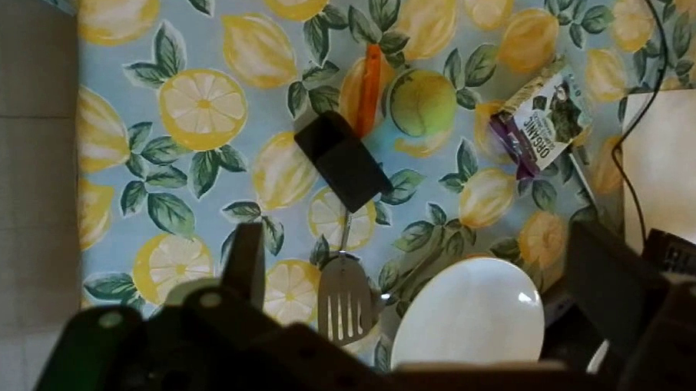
the surface at (41, 327) camera distance = 1.203 m.
the surface at (396, 377) depth = 0.099 m.
the surface at (272, 182) vs the surface at (112, 344) nearer camera = The surface at (112, 344).
camera-to-surface at (255, 30) distance = 0.510 m.
distance from the surface at (41, 327) to the surface at (272, 182) = 0.939 m.
the surface at (558, 206) z distance from camera = 0.714 m.
3D distance between the surface at (230, 49) and the surface at (396, 377) = 0.452 m.
line length the surface at (112, 344) to the surface at (558, 206) = 0.685 m.
